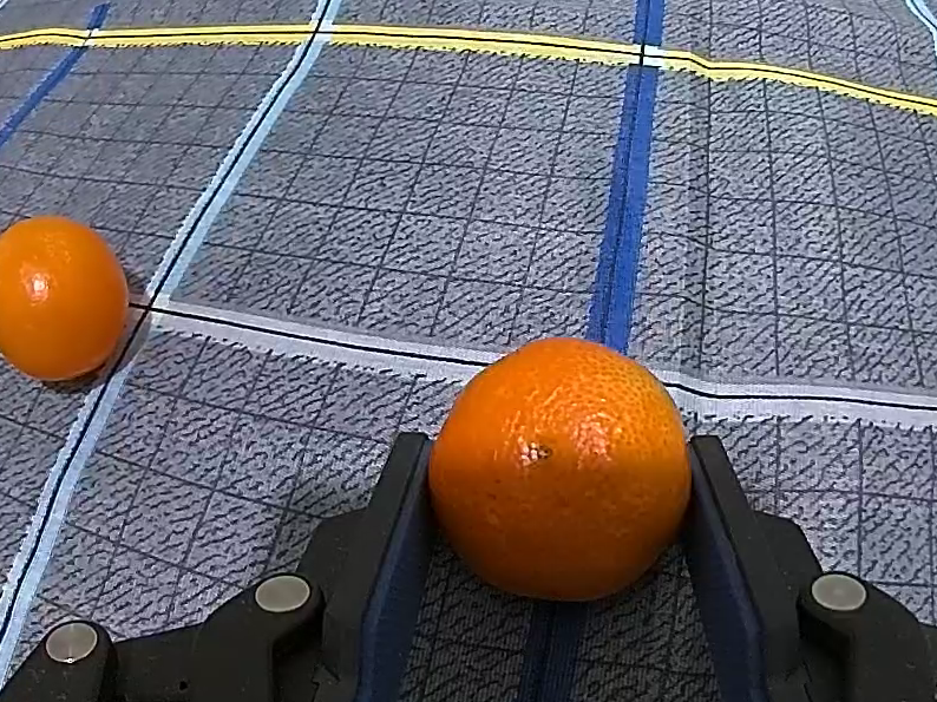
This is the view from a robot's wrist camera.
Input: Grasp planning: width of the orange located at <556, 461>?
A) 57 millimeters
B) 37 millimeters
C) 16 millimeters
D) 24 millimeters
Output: B
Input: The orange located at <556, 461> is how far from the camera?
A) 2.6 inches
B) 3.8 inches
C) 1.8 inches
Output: B
